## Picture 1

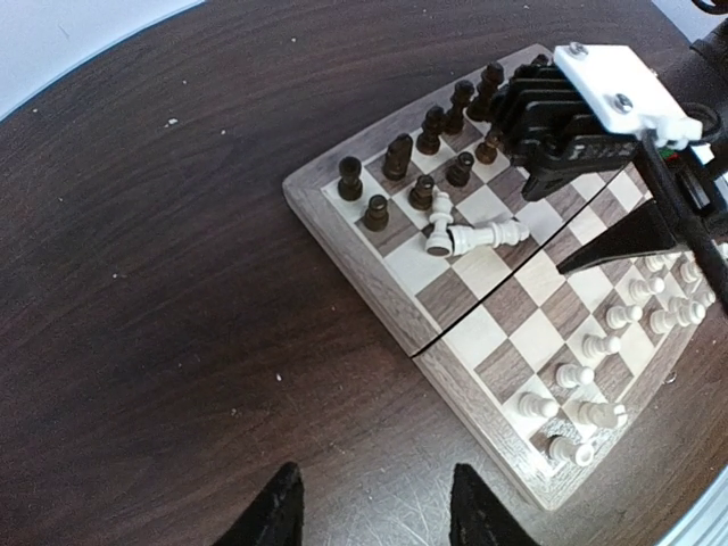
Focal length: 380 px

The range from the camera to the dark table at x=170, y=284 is 250mm.
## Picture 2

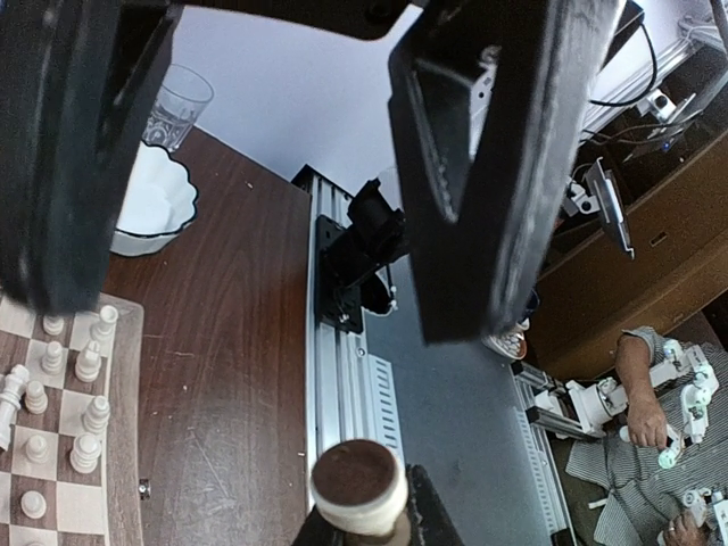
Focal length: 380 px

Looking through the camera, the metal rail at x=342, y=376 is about 418mm away.
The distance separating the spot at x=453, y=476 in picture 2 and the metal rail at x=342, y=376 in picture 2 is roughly 197mm.
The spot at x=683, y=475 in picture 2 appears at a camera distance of 645mm.
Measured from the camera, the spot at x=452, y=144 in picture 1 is 262mm away.
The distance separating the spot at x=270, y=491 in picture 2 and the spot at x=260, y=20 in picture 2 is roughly 576mm.
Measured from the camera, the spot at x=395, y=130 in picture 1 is 262mm away.
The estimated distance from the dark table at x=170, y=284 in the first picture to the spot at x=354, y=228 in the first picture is 139mm.
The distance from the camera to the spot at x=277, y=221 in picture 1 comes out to 266mm.
